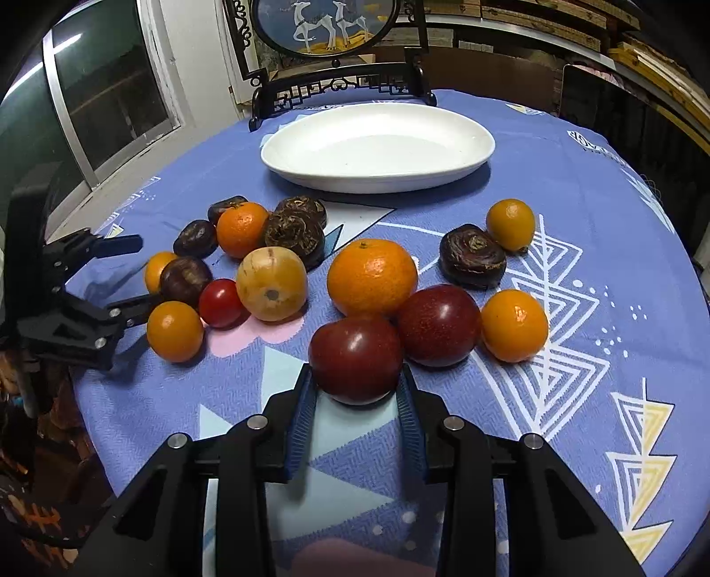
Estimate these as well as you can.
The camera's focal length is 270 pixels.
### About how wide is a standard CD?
A standard CD is about 12 centimetres across.

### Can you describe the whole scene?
A table with a blue patterned cloth holds a mix of orange, dark red and dark brown round items, with an empty white dish behind them. One black gripper reaches in from the bottom and another black mechanical arm comes in from the left. A decorative panel in an ornate dark frame stands at the back, and there is a window on the left.

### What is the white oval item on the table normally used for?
Serving or holding food

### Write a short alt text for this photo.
Robot grippers reach toward assorted fruit on a table with a patterned blue tablecloth.

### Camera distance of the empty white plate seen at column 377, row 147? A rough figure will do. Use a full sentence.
From the lens, the empty white plate seen at column 377, row 147 is about 28 cm away.

